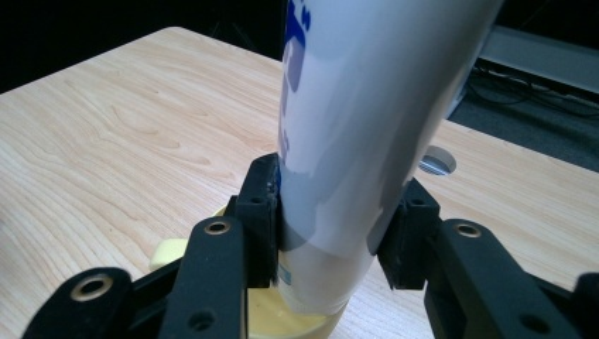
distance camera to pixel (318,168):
2.5 in
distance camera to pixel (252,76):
18.8 in
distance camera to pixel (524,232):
11.3 in
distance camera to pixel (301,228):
3.0 in
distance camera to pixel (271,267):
3.2 in
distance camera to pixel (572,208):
12.2 in
